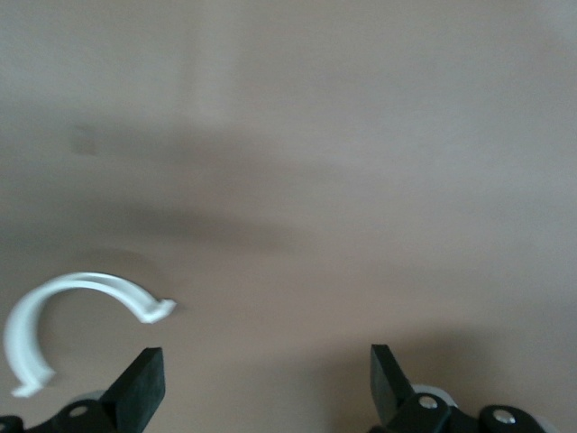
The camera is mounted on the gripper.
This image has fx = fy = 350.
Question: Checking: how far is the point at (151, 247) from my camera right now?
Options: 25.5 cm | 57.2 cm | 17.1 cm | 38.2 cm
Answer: 38.2 cm

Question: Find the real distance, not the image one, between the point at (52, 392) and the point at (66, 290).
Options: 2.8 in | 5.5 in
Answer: 5.5 in

